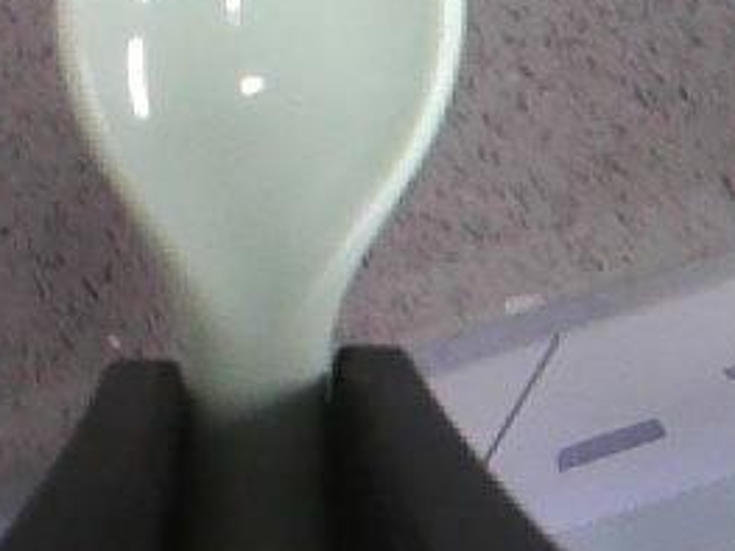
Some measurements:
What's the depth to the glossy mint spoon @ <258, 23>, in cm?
It's roughly 11.3 cm from the lens.

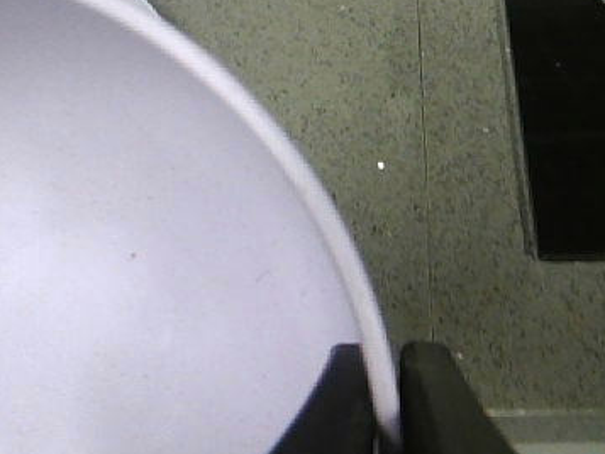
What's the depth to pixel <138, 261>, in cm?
It's roughly 16.2 cm from the lens.

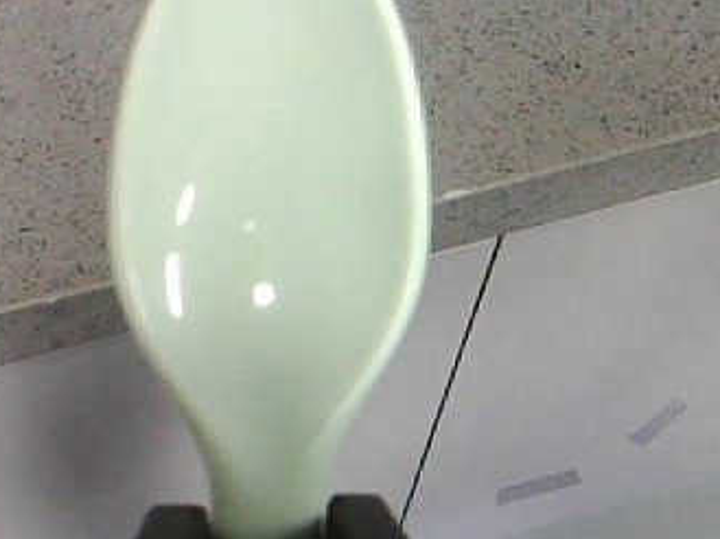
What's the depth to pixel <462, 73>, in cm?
It's roughly 41.1 cm from the lens.

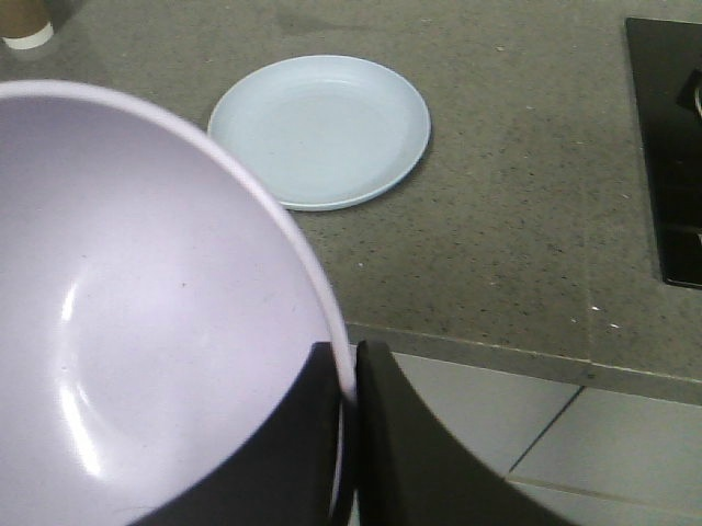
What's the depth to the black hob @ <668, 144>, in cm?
It's roughly 55.1 cm from the lens.

